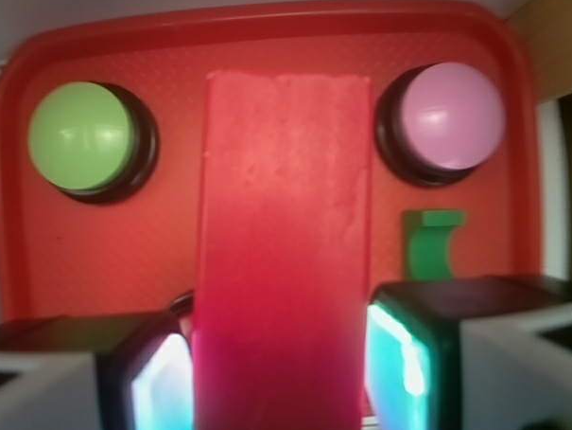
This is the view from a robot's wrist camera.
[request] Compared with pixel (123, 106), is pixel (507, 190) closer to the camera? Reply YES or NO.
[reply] NO.
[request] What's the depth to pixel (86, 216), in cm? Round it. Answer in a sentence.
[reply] The camera depth at pixel (86, 216) is 22 centimetres.
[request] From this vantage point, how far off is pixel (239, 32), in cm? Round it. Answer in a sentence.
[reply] Pixel (239, 32) is at a depth of 23 centimetres.
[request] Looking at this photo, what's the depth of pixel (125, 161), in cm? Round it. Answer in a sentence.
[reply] Along the camera's viewing axis, pixel (125, 161) is 20 centimetres out.
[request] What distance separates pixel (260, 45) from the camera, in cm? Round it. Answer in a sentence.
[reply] The range from the camera to pixel (260, 45) is 23 centimetres.
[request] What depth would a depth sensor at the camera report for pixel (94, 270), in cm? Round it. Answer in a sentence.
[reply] From the look of it, pixel (94, 270) is 22 centimetres from the camera.
